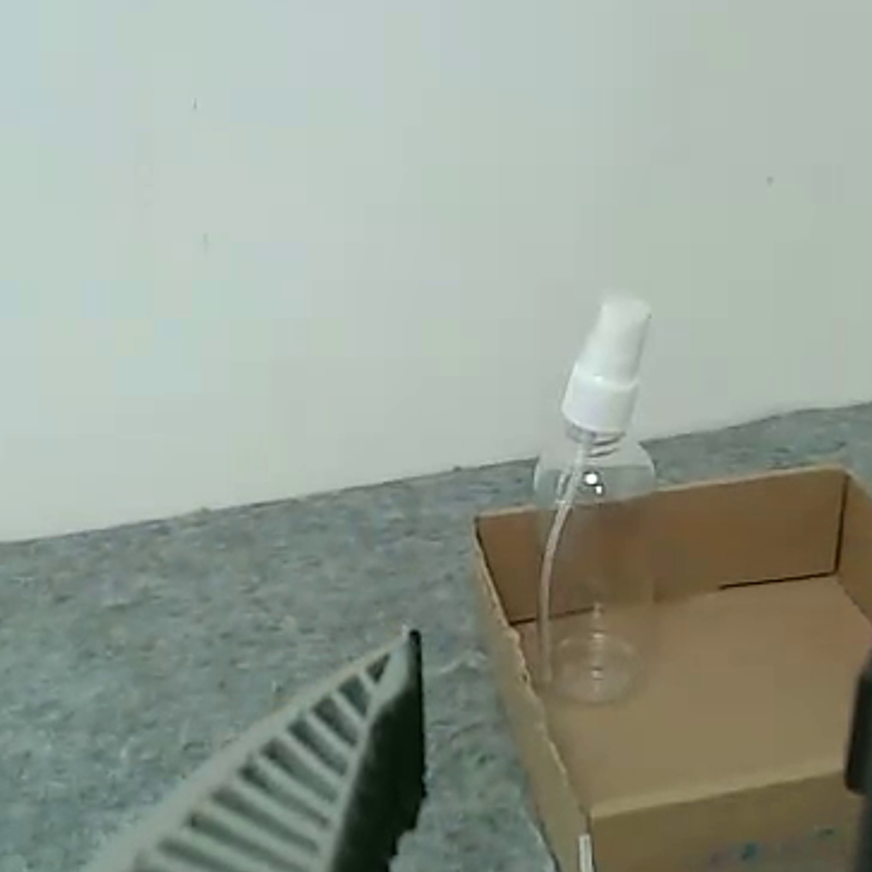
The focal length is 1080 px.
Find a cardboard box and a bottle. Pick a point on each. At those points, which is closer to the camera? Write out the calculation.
Cardboard box: at (705, 801), depth ≈ 28.7 cm
Bottle: at (592, 482), depth ≈ 36.6 cm
Comparison: 28.7 < 36.6
Closer to the camera: cardboard box
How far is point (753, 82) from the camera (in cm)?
51.0
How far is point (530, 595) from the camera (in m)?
0.430
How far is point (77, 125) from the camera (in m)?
0.427
